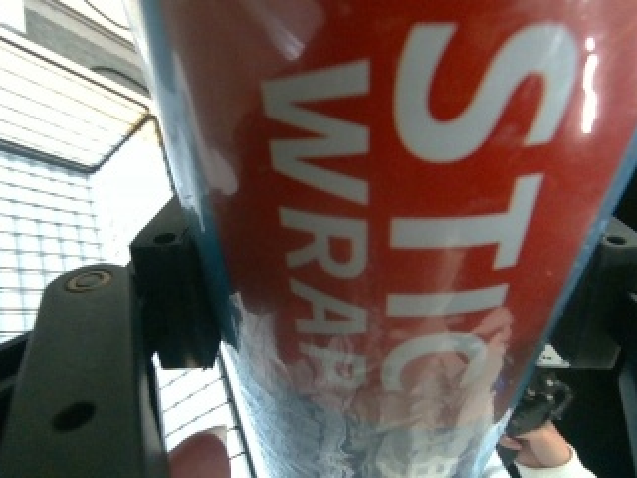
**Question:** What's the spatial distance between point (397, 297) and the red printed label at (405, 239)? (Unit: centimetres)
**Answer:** 1.0cm.

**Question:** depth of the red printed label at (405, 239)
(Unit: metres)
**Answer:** 0.056m.

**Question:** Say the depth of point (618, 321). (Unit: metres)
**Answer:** 0.081m.

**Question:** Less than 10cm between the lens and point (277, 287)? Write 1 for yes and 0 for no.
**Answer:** 1

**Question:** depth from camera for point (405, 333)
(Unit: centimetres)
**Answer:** 6.6cm.

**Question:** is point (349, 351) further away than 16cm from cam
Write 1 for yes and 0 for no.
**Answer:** 0

